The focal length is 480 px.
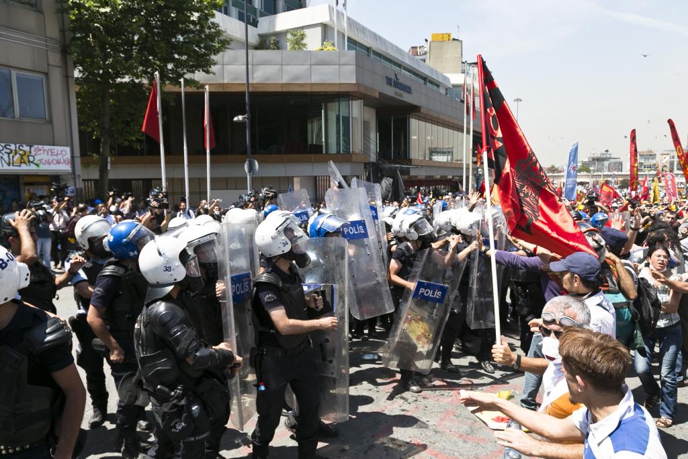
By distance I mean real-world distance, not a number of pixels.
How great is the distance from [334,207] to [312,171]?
23725mm

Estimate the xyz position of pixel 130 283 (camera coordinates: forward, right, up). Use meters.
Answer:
(3.68, -1.63, -0.41)

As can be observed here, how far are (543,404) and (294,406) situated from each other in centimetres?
219

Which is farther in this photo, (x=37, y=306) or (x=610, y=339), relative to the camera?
(x=37, y=306)

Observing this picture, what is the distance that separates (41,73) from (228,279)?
17521 mm

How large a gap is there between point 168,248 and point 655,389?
4.40m

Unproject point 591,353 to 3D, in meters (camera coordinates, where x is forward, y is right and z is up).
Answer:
(1.94, 0.99, -0.50)

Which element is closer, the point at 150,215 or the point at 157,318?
the point at 157,318

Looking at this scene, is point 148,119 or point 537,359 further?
point 148,119

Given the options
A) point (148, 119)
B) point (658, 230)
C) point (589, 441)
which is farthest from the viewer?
point (148, 119)

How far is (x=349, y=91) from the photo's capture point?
28.4 m

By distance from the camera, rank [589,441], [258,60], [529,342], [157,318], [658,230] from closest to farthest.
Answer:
1. [589,441]
2. [157,318]
3. [658,230]
4. [529,342]
5. [258,60]

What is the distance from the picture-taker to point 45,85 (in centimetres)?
1712

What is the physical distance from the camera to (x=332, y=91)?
2847 cm

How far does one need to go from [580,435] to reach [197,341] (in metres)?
2.06

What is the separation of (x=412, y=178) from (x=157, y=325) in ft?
123

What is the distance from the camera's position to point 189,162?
2888 centimetres

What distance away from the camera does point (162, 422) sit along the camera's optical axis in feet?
9.29

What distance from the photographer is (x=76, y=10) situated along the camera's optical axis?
1714 centimetres

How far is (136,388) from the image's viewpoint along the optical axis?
357cm

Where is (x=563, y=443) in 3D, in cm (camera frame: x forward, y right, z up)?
(235, 106, -104)

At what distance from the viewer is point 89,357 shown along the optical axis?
4.24 meters

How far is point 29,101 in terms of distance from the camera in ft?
54.7
